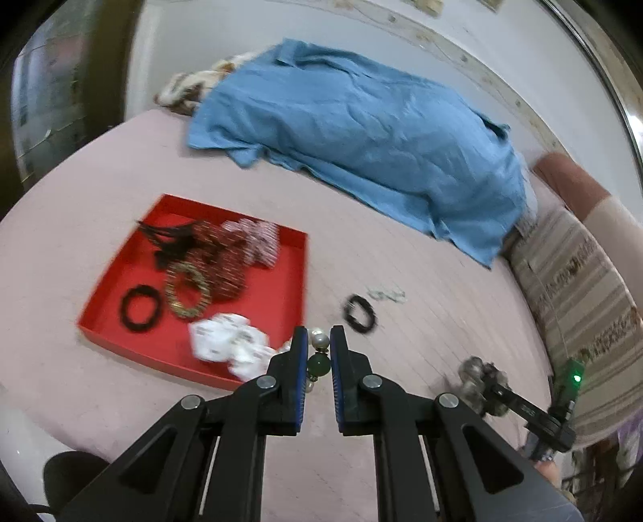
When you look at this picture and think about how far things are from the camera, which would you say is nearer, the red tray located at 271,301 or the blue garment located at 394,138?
Weighing the red tray located at 271,301 against the blue garment located at 394,138 for camera distance, the nearer is the red tray.
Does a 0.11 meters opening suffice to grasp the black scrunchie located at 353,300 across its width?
yes
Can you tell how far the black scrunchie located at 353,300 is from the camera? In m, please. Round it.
The black scrunchie located at 353,300 sits 0.36 meters from the camera.
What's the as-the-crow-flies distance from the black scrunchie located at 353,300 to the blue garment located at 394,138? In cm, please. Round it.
From the black scrunchie located at 353,300 to the blue garment located at 394,138 it is 42 centimeters.
